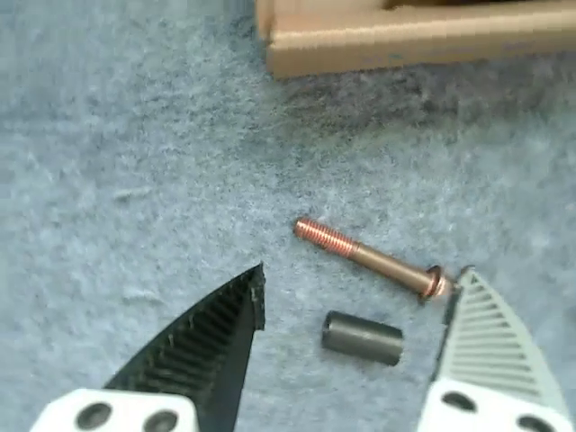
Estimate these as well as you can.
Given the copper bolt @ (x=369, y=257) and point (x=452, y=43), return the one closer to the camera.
point (x=452, y=43)

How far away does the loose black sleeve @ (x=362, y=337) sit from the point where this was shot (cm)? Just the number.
17.8

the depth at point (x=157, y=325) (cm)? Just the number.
19.6

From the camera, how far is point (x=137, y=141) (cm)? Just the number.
18.5

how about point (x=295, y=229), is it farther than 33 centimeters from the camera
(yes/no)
No.

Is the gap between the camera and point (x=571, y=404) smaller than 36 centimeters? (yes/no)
Yes.

